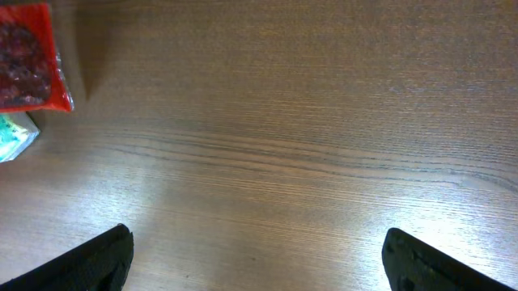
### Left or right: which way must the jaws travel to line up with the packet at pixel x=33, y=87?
It's left for the packet at pixel x=33, y=87.

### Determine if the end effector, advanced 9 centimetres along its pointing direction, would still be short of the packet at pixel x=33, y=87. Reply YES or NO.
YES

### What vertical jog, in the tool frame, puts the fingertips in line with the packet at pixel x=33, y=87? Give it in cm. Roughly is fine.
Shift 1 centimetre up to line up.

